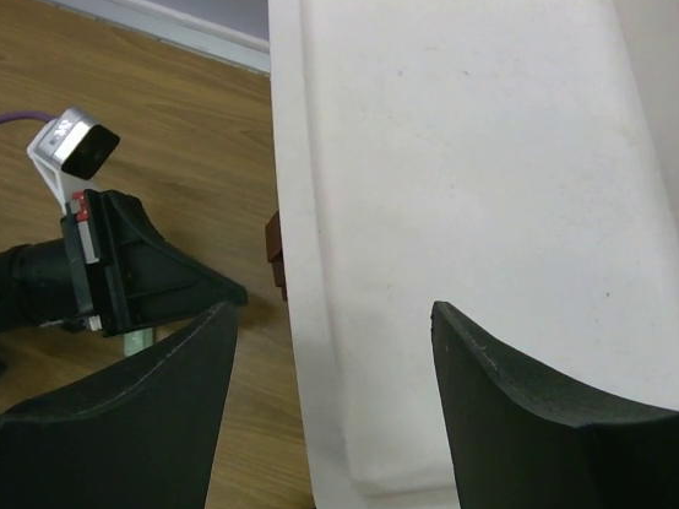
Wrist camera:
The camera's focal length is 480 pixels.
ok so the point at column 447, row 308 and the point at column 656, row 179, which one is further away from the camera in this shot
The point at column 656, row 179
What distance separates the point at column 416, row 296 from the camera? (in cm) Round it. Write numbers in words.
Twenty-one centimetres
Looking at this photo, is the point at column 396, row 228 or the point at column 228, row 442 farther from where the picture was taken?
The point at column 228, row 442
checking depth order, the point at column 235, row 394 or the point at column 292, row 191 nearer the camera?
The point at column 292, row 191
